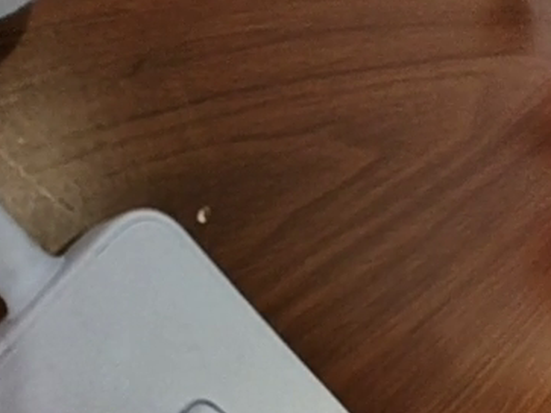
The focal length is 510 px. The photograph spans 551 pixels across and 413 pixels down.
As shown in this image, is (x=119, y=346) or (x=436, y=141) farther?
(x=436, y=141)

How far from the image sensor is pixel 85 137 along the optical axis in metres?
0.097

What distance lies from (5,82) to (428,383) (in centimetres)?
14.3

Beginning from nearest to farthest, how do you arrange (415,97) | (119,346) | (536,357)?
(119,346) < (415,97) < (536,357)

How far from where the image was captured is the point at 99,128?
9.9 centimetres

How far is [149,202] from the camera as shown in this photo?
10.4 cm

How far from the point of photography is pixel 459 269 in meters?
0.161

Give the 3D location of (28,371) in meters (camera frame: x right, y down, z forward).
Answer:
(-0.035, 0.022, 0.063)

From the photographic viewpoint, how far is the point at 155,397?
73 mm

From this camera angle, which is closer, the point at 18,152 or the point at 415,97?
the point at 18,152

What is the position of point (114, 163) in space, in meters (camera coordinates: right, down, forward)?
(-0.033, -0.009, 0.101)

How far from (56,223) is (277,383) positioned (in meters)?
0.051

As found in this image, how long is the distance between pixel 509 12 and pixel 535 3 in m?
0.031

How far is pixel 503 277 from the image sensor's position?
17.7 centimetres

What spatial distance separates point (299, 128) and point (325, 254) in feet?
0.107

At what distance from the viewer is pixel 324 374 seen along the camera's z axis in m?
0.126

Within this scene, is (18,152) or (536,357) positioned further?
(536,357)

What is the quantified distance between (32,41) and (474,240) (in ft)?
0.478

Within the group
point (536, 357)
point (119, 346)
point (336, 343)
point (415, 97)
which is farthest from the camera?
point (536, 357)

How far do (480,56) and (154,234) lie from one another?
0.496 feet

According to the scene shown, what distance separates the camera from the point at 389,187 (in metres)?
0.144

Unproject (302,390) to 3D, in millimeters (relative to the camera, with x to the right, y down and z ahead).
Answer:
(5, 33, 88)

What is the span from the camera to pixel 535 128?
198mm
